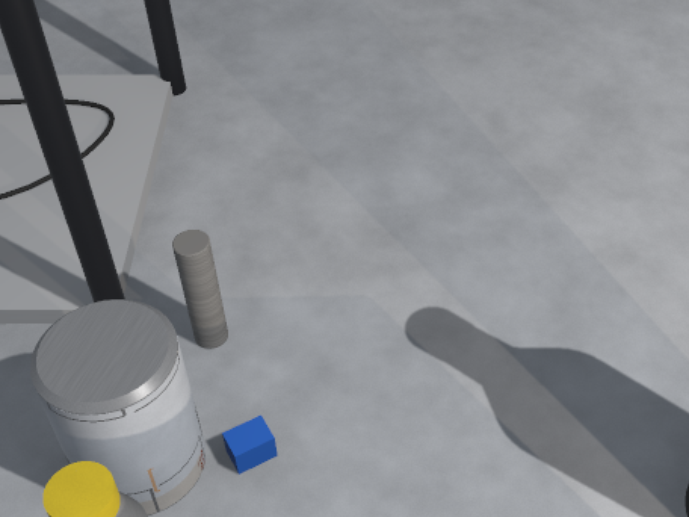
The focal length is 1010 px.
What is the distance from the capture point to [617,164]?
2.536 feet

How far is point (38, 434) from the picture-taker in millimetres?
630

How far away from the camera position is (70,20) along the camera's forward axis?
3.059ft

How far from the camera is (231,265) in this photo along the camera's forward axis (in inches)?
28.26

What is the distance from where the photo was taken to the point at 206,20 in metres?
0.926

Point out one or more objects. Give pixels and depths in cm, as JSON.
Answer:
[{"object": "cylinder", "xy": [201, 287], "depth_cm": 62.4}]

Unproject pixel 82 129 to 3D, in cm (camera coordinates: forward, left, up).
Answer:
(80.4, 20.2, 10.0)

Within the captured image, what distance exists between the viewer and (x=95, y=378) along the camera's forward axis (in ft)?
1.700

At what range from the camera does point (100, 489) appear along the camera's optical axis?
45.1cm

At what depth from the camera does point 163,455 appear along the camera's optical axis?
0.553 m
